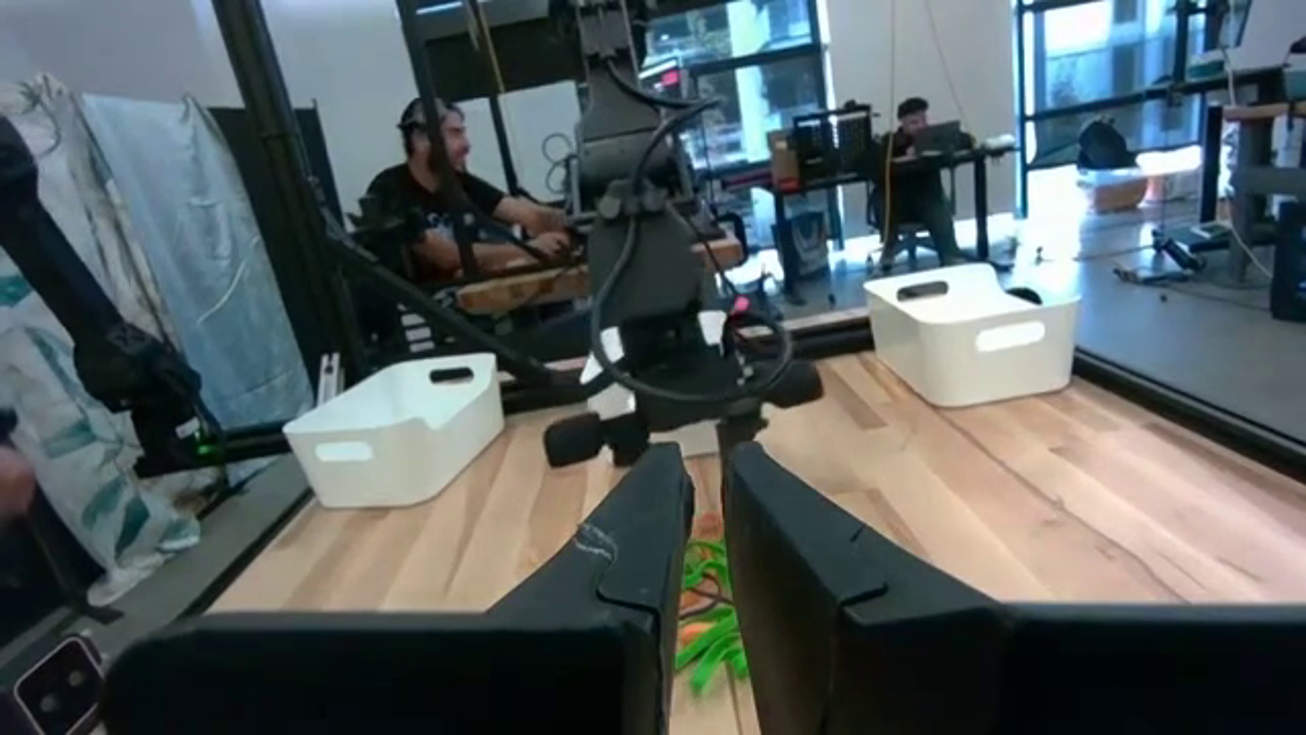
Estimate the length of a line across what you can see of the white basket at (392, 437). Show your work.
Real size ≈ 19.3 cm
Edges: (310, 481), (497, 388)
Size in the image = sqrt((497 - 310)^2 + (481 - 388)^2) = 209 px
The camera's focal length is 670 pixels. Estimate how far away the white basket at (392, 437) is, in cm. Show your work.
Depth = focal length * real size / size in the image = 670 * 19.3 / 209 = 61.9 cm
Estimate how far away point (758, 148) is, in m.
3.88
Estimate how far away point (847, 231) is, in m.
3.81
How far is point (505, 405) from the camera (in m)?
0.78
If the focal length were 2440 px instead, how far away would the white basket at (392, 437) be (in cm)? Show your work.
Depth = focal length * real size / size in the image = 2440 * 19.3 / 209 = 225.3 cm
